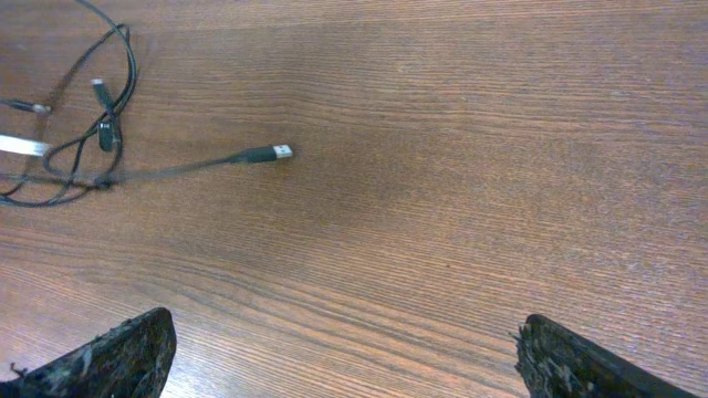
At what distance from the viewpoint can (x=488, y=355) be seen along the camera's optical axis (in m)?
0.215

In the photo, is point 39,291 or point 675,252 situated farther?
point 39,291

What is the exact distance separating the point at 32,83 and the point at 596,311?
0.624 m

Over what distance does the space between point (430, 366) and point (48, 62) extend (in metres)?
0.559

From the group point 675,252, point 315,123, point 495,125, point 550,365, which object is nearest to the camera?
point 550,365

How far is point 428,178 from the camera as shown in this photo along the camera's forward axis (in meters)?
0.260

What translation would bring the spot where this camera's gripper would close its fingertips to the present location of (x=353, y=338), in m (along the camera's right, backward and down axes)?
(0.002, -0.145, 0.059)

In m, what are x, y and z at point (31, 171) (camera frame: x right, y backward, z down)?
(-0.351, -0.391, -0.030)

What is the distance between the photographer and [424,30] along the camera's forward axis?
301 millimetres

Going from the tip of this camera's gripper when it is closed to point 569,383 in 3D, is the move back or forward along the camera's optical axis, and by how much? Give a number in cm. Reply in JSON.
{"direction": "back", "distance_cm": 1.9}

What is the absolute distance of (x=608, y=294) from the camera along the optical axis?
0.679ft

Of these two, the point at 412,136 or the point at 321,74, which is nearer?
the point at 412,136

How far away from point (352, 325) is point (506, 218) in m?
0.125

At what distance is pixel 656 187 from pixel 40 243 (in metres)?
0.514

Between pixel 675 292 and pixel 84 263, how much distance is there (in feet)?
1.462

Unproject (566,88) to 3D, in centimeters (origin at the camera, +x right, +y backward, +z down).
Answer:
(15.3, -25.2, -7.8)

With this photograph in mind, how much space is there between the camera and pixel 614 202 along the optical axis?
0.725ft

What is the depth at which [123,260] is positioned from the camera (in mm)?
316

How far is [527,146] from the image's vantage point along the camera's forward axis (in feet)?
0.810

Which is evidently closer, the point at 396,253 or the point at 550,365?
the point at 550,365

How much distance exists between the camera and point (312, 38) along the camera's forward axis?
33.4cm

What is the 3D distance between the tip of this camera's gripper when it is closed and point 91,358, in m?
0.056

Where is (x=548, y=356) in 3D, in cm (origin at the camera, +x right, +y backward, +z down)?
(4.6, -8.3, 3.7)

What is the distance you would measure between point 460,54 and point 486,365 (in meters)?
0.226

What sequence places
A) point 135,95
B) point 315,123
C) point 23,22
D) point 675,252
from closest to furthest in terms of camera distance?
point 675,252 < point 315,123 < point 135,95 < point 23,22

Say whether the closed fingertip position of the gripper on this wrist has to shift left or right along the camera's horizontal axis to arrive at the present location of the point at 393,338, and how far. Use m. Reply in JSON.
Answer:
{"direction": "right", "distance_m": 0.028}

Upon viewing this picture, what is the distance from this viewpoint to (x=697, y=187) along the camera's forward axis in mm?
211
